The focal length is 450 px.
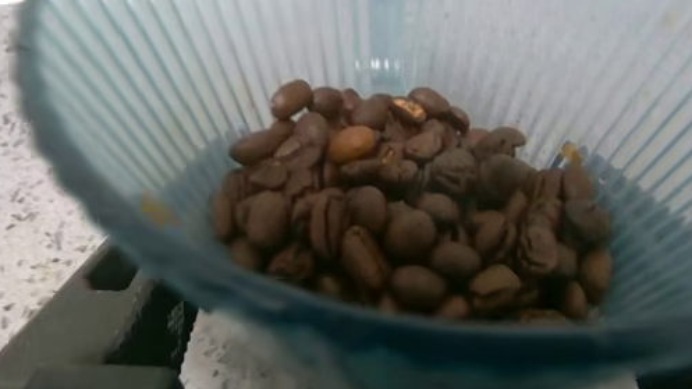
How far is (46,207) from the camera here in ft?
0.523

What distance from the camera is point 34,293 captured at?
14.2 centimetres

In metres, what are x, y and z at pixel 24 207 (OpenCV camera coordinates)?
(-0.111, 0.004, 0.160)

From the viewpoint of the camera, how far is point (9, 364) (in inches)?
2.65

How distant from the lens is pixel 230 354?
0.129 metres

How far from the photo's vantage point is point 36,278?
0.475 ft

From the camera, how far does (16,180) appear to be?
167 millimetres

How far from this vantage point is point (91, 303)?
7.7 centimetres

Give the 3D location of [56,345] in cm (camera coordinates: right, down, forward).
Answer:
(-4.4, 2.3, 7.0)

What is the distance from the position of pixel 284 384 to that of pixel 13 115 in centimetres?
15.8

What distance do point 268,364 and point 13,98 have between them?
0.525ft

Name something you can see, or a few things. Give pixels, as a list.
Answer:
- solid [405,223]
- cup [198,88]

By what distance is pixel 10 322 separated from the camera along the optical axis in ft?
0.450
